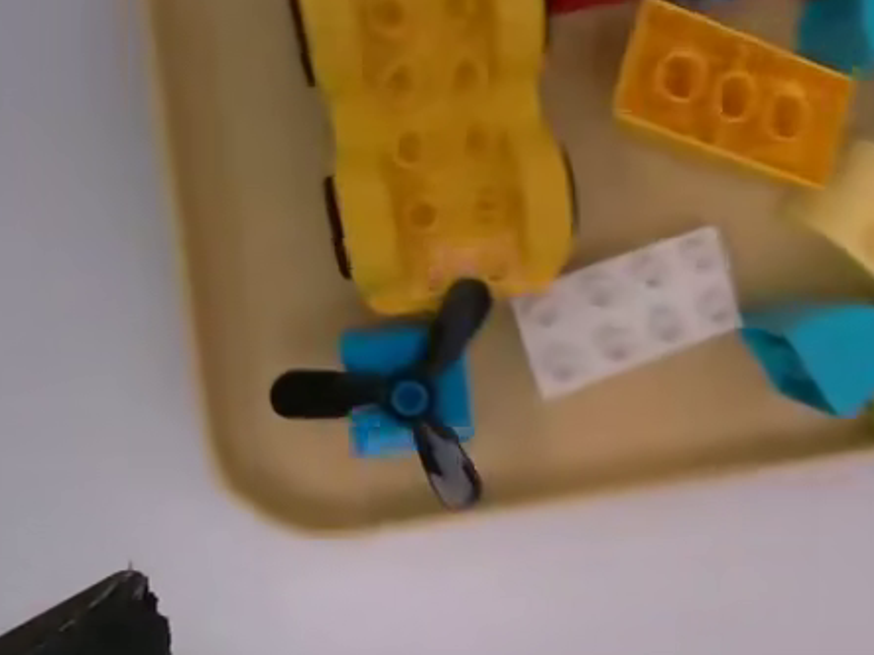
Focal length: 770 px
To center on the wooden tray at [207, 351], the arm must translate left.
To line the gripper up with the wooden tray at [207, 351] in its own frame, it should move 8.5 centimetres left and 2.1 centimetres down.
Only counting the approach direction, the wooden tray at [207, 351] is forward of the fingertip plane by 11.4 centimetres.
